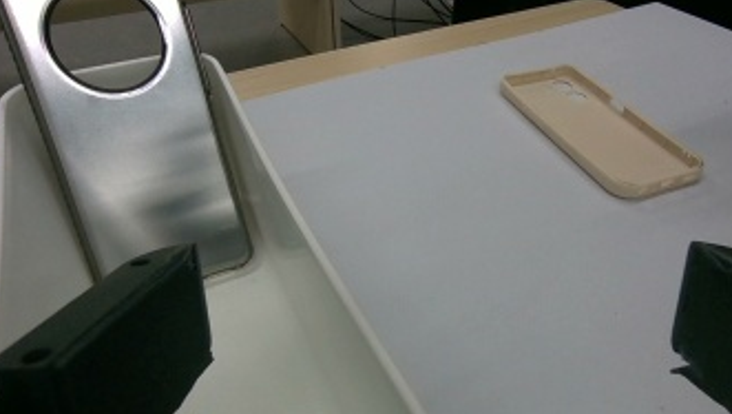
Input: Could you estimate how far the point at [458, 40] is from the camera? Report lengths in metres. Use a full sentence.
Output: The estimated depth of the point at [458, 40] from the camera is 0.559 m.
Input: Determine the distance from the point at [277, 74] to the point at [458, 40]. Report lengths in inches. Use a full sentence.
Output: distance from the point at [277, 74] to the point at [458, 40] is roughly 8.4 in
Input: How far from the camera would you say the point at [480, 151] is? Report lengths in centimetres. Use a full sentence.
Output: The z-distance from the camera to the point at [480, 151] is 36.0 cm.
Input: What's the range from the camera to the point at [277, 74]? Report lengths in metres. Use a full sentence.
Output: The point at [277, 74] lies at roughly 0.501 m from the camera.
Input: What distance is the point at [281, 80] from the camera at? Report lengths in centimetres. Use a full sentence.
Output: The z-distance from the camera to the point at [281, 80] is 48.9 cm.
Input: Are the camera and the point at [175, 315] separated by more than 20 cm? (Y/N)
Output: N
